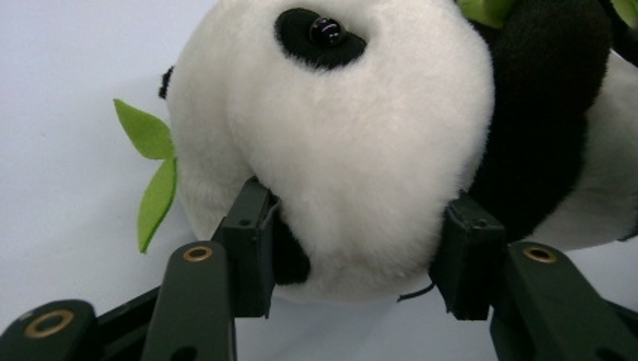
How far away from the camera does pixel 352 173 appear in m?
0.078

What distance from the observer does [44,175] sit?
0.498ft

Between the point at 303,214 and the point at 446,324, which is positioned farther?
the point at 446,324

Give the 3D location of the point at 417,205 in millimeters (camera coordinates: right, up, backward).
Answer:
(24, -6, -80)

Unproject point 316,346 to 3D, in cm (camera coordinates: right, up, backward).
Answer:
(-0.1, -7.7, -15.1)

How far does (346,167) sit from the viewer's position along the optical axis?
0.257 feet

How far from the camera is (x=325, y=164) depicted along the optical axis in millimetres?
80

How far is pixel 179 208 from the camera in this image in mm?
163

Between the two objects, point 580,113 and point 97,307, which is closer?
point 580,113

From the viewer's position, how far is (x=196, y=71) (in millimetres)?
91

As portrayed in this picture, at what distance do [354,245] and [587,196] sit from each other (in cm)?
8.9

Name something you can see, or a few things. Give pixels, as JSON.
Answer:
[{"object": "green leaf", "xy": [158, 194]}]

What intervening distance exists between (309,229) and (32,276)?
0.128 meters

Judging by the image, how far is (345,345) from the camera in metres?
0.154

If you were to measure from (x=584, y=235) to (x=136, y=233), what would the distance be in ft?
0.580

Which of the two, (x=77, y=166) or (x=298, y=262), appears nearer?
(x=298, y=262)

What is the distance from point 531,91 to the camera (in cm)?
10.4

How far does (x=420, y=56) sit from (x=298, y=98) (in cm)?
3.2
